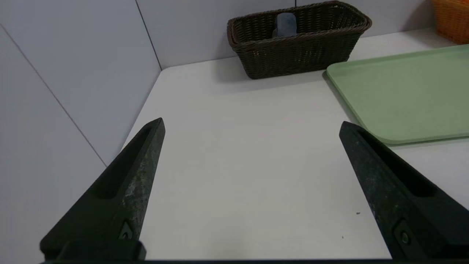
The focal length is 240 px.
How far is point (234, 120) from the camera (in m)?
0.449
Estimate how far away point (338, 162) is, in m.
0.333
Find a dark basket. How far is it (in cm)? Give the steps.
Location: (303, 57)
Edge pixels: (234, 50), (368, 28)
Size in the image = sqrt((368 - 234)^2 + (50 - 28)^2) = 136 px
Actual size: about 26.5 cm
Depth = focal length * actual size / size in the image = 240 * 26.5 / 136 = 46.8 cm
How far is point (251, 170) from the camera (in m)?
0.349
